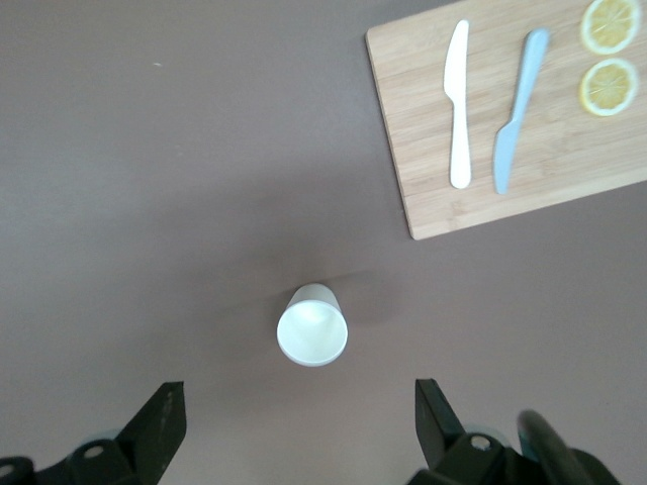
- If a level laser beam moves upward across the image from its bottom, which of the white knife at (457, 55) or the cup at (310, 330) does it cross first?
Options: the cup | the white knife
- the cup
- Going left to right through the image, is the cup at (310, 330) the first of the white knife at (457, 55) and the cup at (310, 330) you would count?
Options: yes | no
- yes
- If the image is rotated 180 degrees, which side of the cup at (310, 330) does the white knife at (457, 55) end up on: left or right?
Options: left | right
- left
